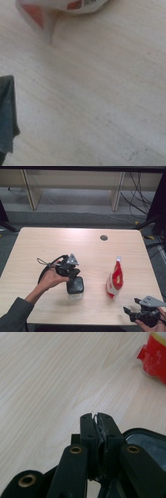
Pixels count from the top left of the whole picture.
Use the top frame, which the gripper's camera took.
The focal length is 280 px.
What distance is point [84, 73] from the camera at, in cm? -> 15.6 cm from the camera.
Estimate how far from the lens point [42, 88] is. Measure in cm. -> Looks like 15.2 cm.
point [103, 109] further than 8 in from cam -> No
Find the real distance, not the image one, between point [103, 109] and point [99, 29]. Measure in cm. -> Just about 5.4 cm.
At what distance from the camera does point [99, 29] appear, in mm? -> Close to 172 mm.
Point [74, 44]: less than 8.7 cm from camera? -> No
